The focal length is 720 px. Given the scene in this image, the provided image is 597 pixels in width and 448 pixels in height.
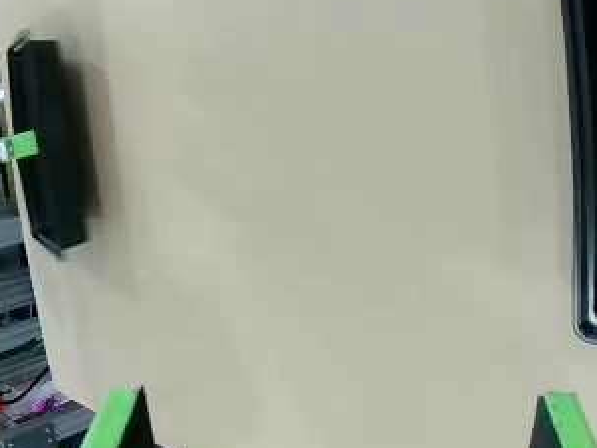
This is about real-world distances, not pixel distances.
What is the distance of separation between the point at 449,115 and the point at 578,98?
8.7 centimetres

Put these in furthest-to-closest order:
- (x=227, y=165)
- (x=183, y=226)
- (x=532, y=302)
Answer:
(x=183, y=226)
(x=227, y=165)
(x=532, y=302)

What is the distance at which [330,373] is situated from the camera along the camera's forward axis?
44.7 cm

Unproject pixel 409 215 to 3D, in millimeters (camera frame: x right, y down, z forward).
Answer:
(59, -5, 378)

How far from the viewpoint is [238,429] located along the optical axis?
1.739 feet

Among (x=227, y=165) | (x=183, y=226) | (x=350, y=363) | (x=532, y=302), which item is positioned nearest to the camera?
(x=532, y=302)

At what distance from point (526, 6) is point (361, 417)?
266 mm

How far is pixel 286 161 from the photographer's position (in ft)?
1.420

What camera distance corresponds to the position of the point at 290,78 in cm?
41.6

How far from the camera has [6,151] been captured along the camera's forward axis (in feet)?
1.923

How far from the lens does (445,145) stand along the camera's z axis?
35.3 cm

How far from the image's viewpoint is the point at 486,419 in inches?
14.53

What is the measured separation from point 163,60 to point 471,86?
250mm

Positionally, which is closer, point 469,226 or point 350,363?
point 469,226

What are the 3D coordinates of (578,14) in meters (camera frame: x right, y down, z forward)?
(0.112, -0.084, 0.261)

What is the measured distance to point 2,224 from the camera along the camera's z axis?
1647mm

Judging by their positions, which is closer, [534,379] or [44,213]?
[534,379]

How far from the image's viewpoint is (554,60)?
0.302m

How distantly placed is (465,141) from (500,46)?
51mm

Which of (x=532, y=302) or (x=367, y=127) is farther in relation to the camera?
(x=367, y=127)

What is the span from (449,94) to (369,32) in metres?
0.058

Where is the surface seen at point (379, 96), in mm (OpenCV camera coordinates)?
(43, -68, 374)

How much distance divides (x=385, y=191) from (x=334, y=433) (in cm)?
17.3
